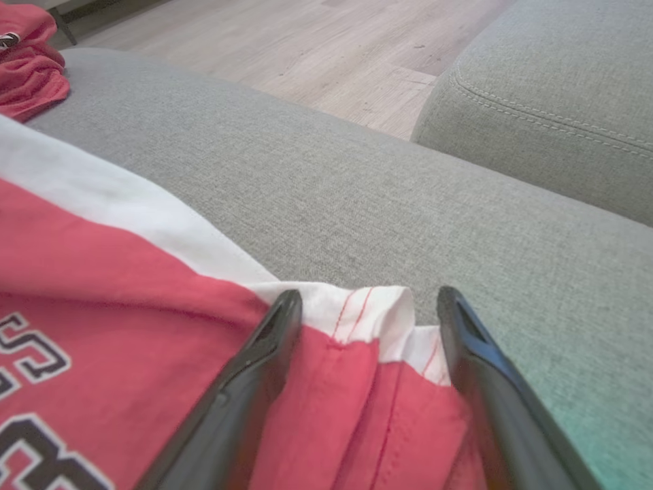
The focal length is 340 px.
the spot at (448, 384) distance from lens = 9 centimeters
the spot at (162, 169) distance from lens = 19 centimeters
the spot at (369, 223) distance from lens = 15 centimeters
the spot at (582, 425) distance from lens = 8 centimeters
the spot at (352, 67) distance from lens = 107 centimeters
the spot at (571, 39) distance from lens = 28 centimeters
